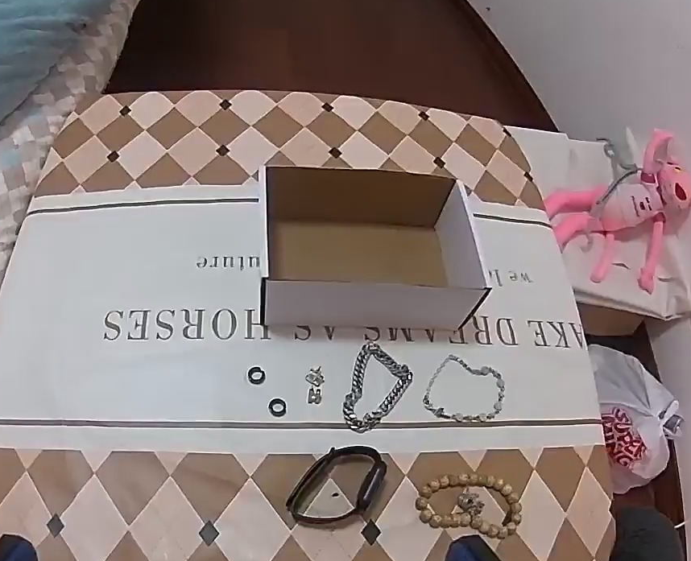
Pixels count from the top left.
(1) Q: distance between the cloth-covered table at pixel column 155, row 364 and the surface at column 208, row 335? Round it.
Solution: about 5 centimetres
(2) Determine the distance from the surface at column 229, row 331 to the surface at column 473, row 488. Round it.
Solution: about 24 centimetres
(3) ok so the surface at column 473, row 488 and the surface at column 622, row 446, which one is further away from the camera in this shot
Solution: the surface at column 622, row 446
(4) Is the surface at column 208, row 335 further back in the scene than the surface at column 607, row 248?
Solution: no
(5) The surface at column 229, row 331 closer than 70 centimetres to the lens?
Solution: yes
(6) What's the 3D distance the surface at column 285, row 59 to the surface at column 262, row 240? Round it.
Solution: about 124 centimetres
